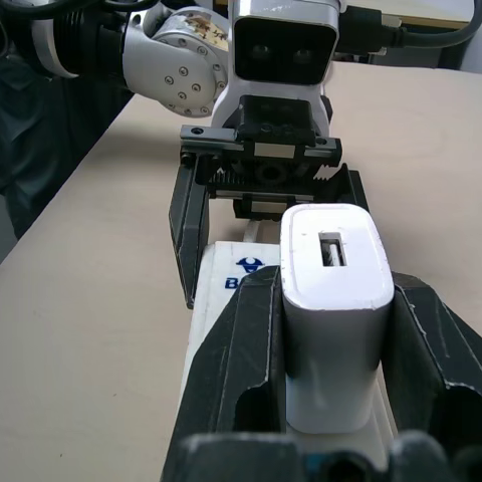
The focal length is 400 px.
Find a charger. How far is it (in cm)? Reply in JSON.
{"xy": [335, 271], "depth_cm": 8.3}
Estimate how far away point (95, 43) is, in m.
0.251
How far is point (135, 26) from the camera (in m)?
0.246
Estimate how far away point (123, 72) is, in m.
0.258
